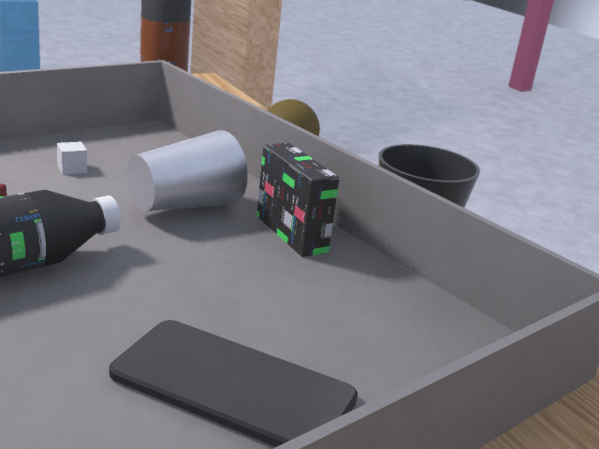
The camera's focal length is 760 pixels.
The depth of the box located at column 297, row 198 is 64.0 centimetres.
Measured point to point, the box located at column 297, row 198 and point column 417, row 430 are 28.3 centimetres apart.
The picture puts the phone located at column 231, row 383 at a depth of 47.0 centimetres.
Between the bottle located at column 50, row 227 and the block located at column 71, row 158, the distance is 20.4 centimetres.
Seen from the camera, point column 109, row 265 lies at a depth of 59.9 centimetres.
